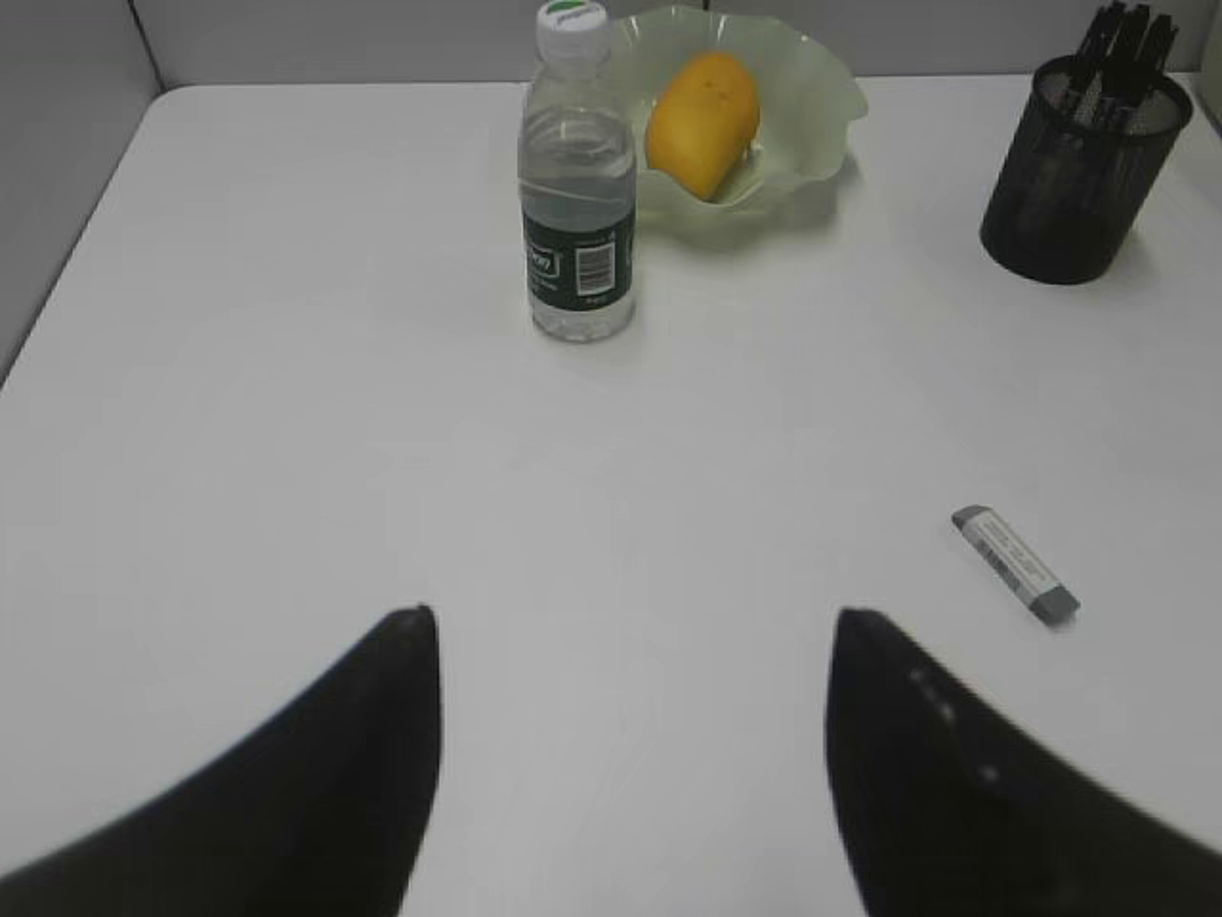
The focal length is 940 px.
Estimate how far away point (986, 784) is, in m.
0.079
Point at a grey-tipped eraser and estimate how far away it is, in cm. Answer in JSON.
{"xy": [1016, 566], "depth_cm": 41.6}
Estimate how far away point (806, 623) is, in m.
0.406
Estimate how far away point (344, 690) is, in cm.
9.4
